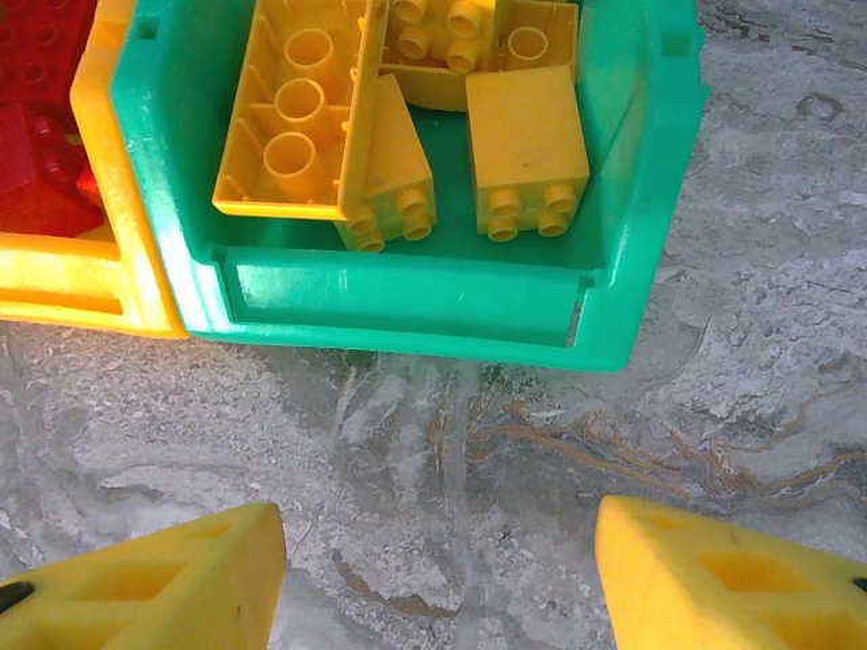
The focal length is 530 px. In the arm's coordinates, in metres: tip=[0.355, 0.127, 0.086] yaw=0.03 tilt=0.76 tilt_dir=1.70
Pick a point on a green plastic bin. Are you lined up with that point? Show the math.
Green plastic bin: pixel (558, 304)
Where the gripper would land if lowered vertically: (464, 514)
Gap right in the image ~ 0.027 m
Gap up in the image ~ 0.049 m
Image right, in the arm's axes = (cos(yaw), sin(yaw)) = (cos(0.03), sin(0.03)) = (1.000, 0.030)
Image up, in the arm's axes = (-sin(yaw), cos(yaw)) = (-0.030, 1.000)
Move = gap right * image right + gap up * image up = 0.027 * (1.000, 0.030) + 0.049 * (-0.030, 1.000) = (0.026, 0.050) m
Goal = tip + move = (0.355, 0.127) + (0.026, 0.050) = (0.381, 0.177) m
Length of the move = sqrt(0.026**2 + 0.050**2) = 0.056 m
Lined up (within 0.02 m)? 0.056 >= 0.02, so no
